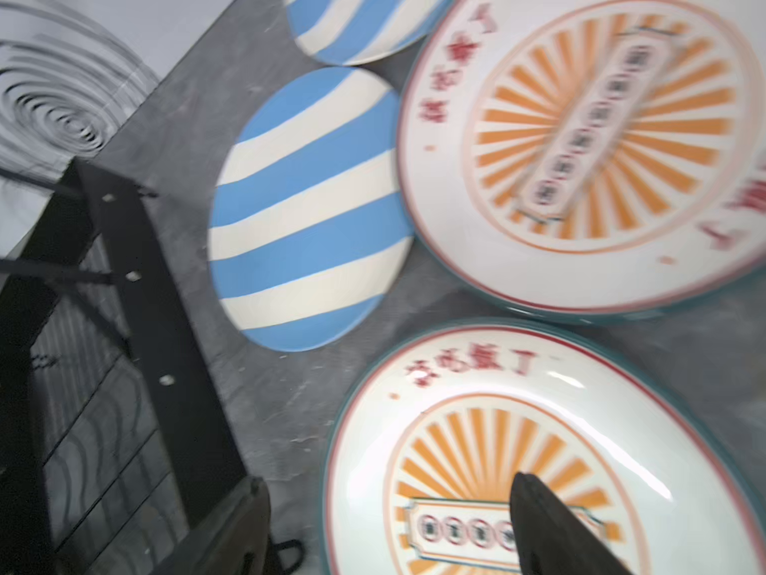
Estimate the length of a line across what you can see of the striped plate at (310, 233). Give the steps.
Actual size ≈ 20.3 cm
Edges: (293, 81), (320, 345)
Apparent size = √((320 − 293)² + (345 − 81)²) = 265 px
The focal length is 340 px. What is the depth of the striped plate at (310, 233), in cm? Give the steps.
Depth = focal length × actual size ÷ apparent size = 340 × 20.3 ÷ 265 = 26.0 cm
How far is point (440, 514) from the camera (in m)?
0.193
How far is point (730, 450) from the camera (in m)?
0.142
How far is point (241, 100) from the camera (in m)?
0.324
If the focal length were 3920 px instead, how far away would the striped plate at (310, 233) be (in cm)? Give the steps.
Depth = focal length × actual size ÷ apparent size = 3920 × 20.3 ÷ 265 = 300.3 cm
